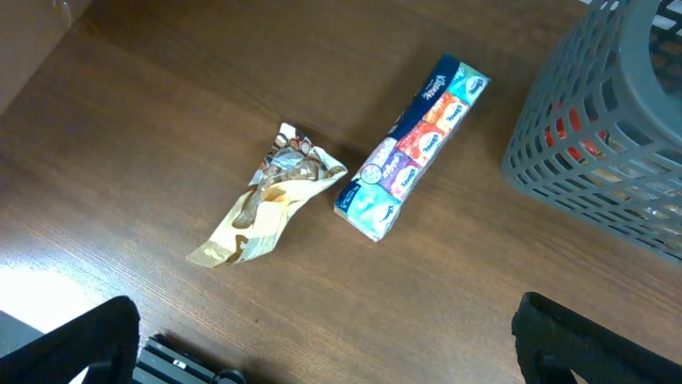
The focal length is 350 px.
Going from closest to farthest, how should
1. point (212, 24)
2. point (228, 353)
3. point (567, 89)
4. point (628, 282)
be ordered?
point (567, 89), point (228, 353), point (628, 282), point (212, 24)

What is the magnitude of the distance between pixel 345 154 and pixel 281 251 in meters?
0.162

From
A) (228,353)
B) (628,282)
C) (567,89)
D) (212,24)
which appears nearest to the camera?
(567,89)

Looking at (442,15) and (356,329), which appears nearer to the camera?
(356,329)

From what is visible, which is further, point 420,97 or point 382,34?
point 382,34

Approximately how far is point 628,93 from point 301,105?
15.10 inches

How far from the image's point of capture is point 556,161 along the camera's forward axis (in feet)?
1.175

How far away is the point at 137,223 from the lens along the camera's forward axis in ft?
1.526

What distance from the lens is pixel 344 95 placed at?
1.694 feet

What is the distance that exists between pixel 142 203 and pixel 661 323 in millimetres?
722

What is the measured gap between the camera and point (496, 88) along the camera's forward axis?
0.528 meters

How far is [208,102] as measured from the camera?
1.662 ft

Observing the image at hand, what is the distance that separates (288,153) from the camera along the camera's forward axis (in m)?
0.466

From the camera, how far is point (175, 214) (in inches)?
18.49

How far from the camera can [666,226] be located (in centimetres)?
36.4

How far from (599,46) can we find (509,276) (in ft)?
0.963

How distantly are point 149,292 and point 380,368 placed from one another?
31.4cm

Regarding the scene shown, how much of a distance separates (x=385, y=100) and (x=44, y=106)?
49.7 cm

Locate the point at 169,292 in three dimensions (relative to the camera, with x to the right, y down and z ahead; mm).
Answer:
(-223, 130, 447)

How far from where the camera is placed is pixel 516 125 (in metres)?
0.515

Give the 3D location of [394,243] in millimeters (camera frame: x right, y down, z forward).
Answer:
(73, 69, 472)

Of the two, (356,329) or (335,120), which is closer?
(356,329)

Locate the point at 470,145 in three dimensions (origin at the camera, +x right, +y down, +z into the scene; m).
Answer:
(0.190, -0.069, 0.506)
